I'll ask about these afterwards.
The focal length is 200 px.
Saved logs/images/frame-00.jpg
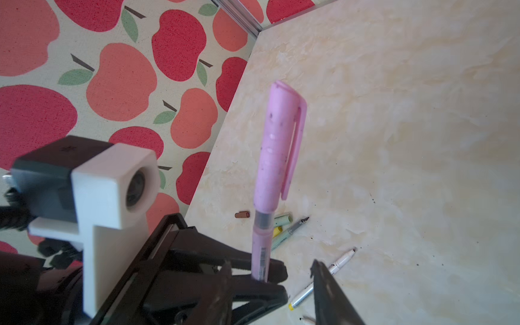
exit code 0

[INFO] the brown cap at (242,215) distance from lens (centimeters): 44.0
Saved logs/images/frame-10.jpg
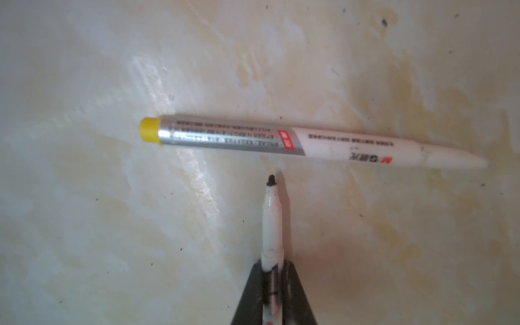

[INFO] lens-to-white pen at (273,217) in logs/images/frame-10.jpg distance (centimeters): 8.3
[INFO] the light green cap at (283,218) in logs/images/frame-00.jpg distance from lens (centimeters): 35.1
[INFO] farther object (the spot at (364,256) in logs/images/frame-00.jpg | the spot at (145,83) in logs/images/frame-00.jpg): spot at (145,83) in logs/images/frame-00.jpg
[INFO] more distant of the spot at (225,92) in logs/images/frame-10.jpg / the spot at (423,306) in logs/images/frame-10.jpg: spot at (423,306) in logs/images/frame-10.jpg
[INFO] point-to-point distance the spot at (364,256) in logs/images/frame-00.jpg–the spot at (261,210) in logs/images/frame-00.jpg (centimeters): 21.6
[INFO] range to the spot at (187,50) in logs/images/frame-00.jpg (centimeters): 61.8
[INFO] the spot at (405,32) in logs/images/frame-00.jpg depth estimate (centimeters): 29.0
